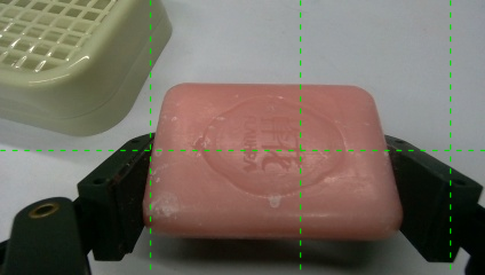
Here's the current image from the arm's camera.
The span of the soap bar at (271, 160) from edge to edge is 1.8 in.
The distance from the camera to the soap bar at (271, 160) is 2.7 in.
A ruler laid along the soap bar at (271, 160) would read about 2.7 in.
